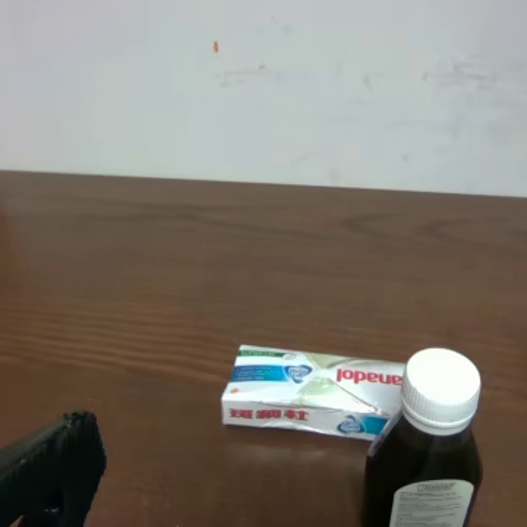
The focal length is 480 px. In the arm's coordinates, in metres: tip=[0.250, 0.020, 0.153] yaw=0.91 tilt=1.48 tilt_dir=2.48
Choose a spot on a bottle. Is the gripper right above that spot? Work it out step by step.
Bottle: pixel (422, 461)
Spot straight below the gripper: below the image
Error right in the image ≈ 0.046 m
Error up in the image ≈ 0.058 m
Image right, in the arm's axes = (cos(yaw), sin(yaw)) = (cos(0.91), sin(0.91)) = (0.614, 0.790)
Image up, in the arm's axes = (-sin(yaw), cos(yaw)) = (-0.790, 0.614)
Move = error right × image right + error up × image up = 0.046 × (0.614, 0.790) + 0.058 × (-0.790, 0.614) = (-0.018, 0.072) m
Goal = tip + move = (0.250, 0.020) + (-0.018, 0.072) = (0.232, 0.092) m
Distance to move = √((-0.018)² + 0.072²) = 0.074 m
Lined up (within 0.02 m)? 0.074 ≥ 0.02, so no
